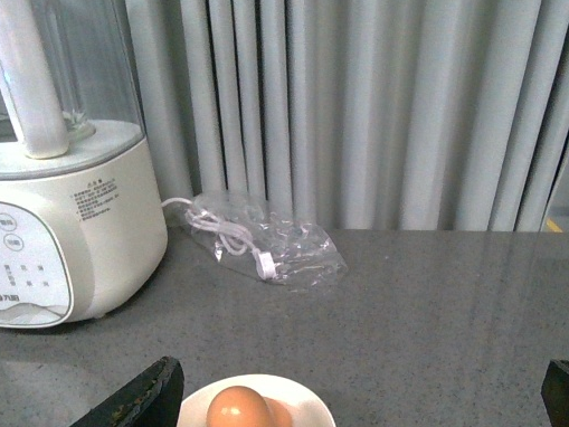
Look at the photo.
What 3D move, in the hand's own frame, puts the fingertips on the round white bowl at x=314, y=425?
Answer:
The three-part move needed to put the fingertips on the round white bowl is 0.012 m left, 0.185 m down and 0.144 m forward.
